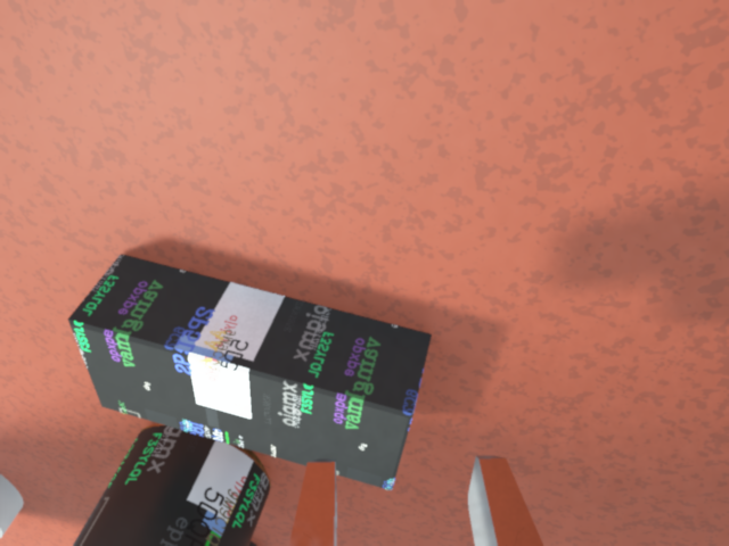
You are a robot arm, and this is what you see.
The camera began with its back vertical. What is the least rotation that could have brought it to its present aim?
about 44°

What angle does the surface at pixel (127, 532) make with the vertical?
about 0°

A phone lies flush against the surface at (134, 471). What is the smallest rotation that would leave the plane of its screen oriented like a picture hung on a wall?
about 0°

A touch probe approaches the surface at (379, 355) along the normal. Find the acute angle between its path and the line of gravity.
about 90°

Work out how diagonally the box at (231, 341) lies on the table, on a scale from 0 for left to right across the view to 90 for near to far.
about 6°

